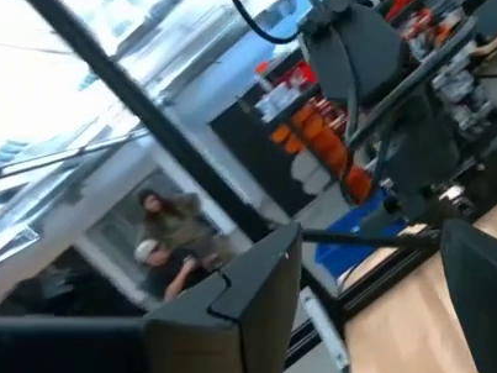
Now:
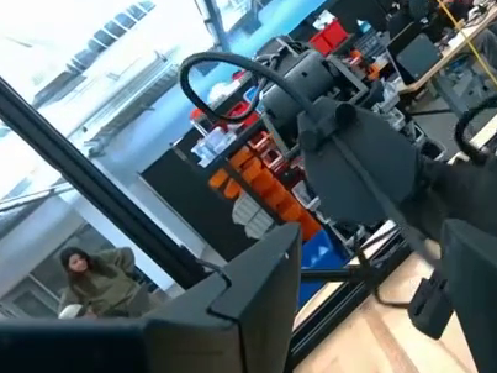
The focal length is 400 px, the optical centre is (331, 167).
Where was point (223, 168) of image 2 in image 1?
[286, 124]
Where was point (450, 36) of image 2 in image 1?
out of view
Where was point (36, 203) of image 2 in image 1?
[117, 146]
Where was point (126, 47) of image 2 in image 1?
[197, 0]
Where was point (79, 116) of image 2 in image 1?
[154, 67]
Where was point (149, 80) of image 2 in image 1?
[217, 35]
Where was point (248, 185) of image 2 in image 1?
[309, 142]
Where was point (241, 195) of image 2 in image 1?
[301, 151]
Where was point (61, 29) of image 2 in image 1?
out of view
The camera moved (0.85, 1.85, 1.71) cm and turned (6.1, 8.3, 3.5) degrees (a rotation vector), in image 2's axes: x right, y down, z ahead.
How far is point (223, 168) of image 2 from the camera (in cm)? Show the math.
In image 1: (286, 124)
Lens distortion: small
Without the rotation = (286, 124) rotated by (-6.1, -8.3, -3.5) degrees = (225, 171)
Disparity in y = 171 - 168 = 3 px, too small to triangulate
Estimated depth: about 282.0 cm
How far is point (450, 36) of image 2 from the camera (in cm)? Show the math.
In image 1: out of view, so can't triangulate
Estimated depth: about 262.5 cm
